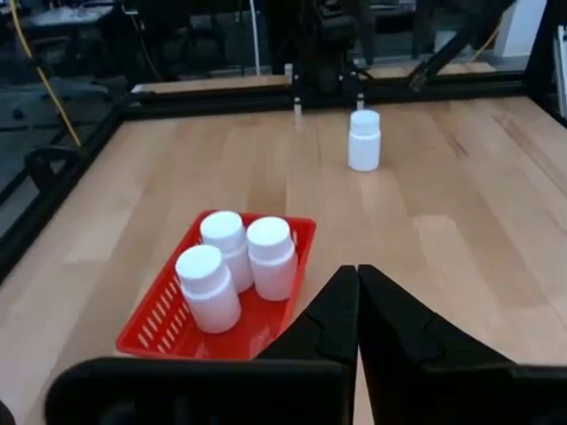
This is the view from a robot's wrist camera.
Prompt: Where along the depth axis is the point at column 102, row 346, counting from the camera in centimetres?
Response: 34 centimeters

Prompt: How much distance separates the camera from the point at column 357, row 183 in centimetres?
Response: 49 centimeters

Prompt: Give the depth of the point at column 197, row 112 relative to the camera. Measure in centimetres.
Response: 69 centimeters

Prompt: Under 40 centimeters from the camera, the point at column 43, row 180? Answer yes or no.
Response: No

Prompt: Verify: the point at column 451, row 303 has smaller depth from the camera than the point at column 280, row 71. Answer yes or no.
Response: Yes

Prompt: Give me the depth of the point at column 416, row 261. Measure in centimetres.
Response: 38 centimeters

